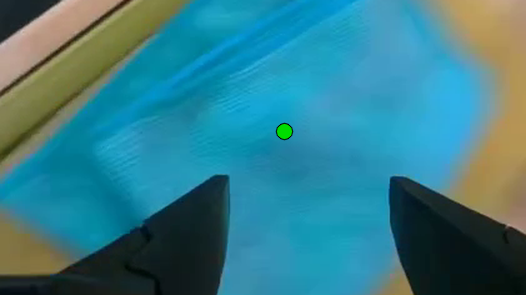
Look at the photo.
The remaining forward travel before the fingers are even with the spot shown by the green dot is 8 centimetres.
